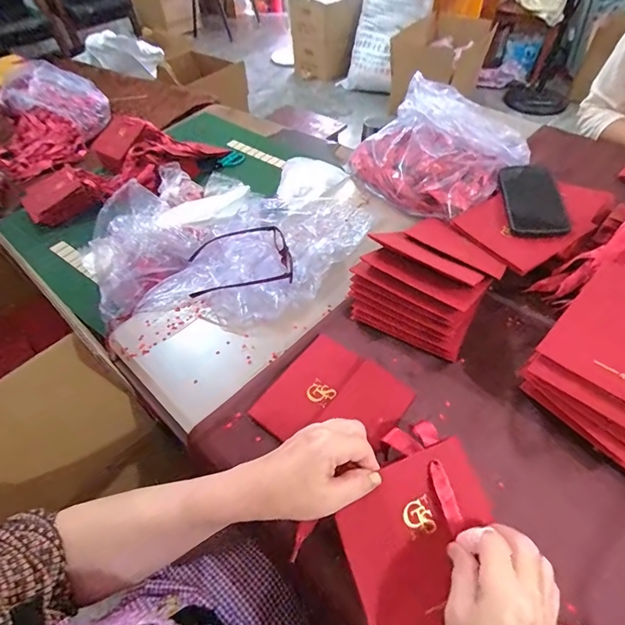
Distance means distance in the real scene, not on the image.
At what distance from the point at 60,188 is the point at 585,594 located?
4.558 ft

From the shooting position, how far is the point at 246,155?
1304mm

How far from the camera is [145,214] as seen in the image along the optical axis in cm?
65.3

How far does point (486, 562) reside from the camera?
296 mm

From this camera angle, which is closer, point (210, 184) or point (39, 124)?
point (210, 184)

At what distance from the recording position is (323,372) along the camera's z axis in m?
0.468

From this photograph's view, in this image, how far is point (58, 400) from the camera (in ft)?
1.551

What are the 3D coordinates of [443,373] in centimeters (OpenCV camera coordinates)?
(16.0, 7.4, 47.2)

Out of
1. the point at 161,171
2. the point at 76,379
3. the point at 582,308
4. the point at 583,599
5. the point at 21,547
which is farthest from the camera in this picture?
the point at 161,171

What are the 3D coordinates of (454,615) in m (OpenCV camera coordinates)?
(0.105, 0.223, 0.286)

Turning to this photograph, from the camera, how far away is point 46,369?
1.476 feet

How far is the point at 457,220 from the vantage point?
61.1 cm

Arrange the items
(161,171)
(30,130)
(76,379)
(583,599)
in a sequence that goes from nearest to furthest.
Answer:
(583,599)
(76,379)
(161,171)
(30,130)

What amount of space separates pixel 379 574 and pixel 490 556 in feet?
0.297

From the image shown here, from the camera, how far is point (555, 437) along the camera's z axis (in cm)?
41.8

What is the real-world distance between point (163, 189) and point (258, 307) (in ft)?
2.343

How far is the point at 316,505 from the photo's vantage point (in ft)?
1.005

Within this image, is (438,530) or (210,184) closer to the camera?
(438,530)

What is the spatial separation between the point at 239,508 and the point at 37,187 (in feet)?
4.216

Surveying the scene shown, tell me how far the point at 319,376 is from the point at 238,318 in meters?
0.146

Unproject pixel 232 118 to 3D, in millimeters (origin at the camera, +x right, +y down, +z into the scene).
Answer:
(-304, -736, 1475)

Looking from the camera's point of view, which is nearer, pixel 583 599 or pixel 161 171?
pixel 583 599

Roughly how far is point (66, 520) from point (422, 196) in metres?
0.631
